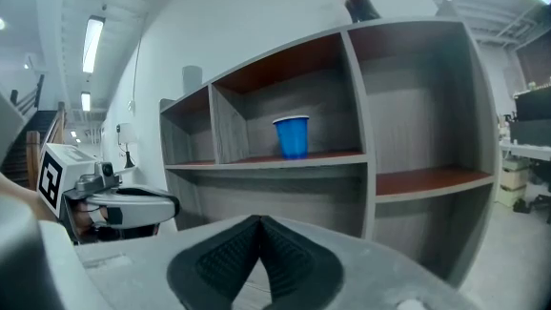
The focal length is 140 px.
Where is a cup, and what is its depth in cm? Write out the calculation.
Position in the image: (293, 134)
Opposite edges: (277, 137), (307, 137)
Size in the image = 307 − 277 = 30 px
True size ≈ 5.6 cm
Depth = focal length × true size ÷ size in the image = 140 × 5.6 ÷ 30 = 26.1 cm
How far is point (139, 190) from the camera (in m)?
0.16
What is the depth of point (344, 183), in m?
0.31
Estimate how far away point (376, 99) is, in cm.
26.6
